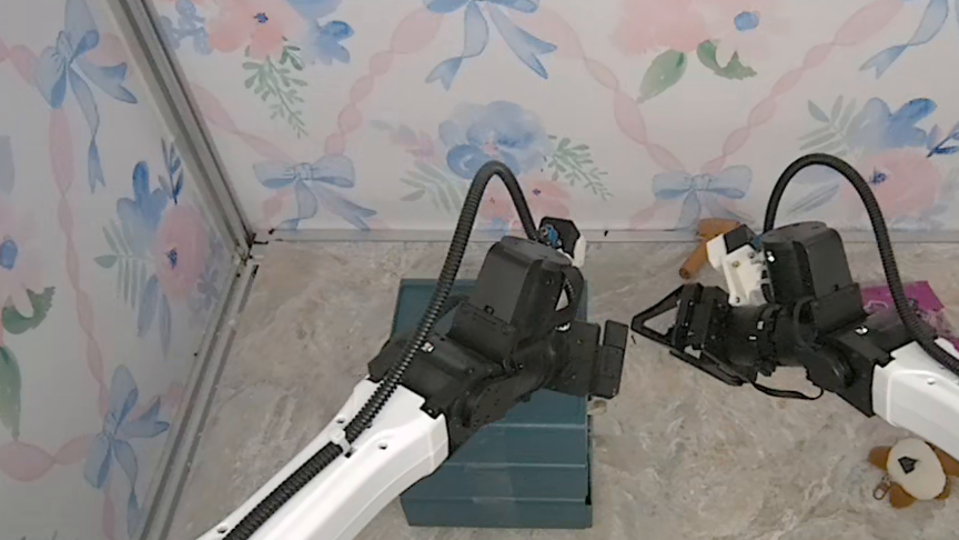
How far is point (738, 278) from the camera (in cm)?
81.9
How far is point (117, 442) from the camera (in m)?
0.961
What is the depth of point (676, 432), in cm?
102.9
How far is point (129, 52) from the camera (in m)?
0.986
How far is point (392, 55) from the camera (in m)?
1.046
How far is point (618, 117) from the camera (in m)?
1.121
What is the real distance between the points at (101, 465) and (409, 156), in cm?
54.3
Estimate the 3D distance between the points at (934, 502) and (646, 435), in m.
0.342
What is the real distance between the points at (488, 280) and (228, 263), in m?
0.825
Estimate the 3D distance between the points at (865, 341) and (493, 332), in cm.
28.9
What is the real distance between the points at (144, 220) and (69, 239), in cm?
16.1
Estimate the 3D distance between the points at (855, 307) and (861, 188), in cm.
9.9
